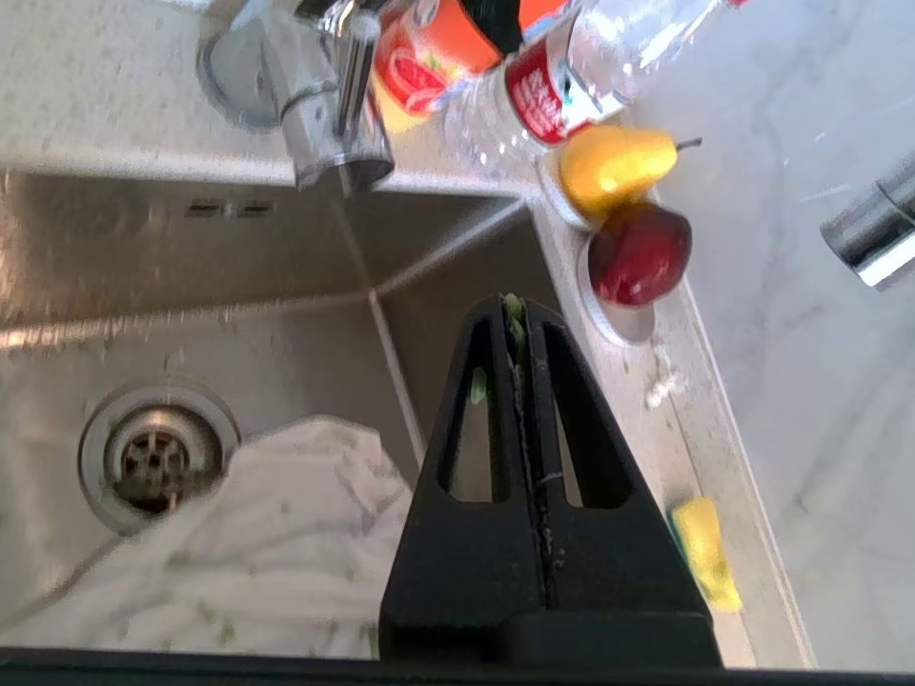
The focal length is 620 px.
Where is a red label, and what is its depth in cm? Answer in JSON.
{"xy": [568, 76], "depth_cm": 37.2}
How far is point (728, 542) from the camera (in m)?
0.555
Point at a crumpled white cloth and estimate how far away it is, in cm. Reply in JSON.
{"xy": [244, 562], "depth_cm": 48.4}
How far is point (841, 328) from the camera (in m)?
0.495
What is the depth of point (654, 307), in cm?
57.0
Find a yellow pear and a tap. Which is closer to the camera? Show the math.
Yellow pear: at (611, 166), depth: about 50.5 cm
Tap: at (311, 106), depth: about 27.4 cm
Depths: 27.4 < 50.5
Answer: tap
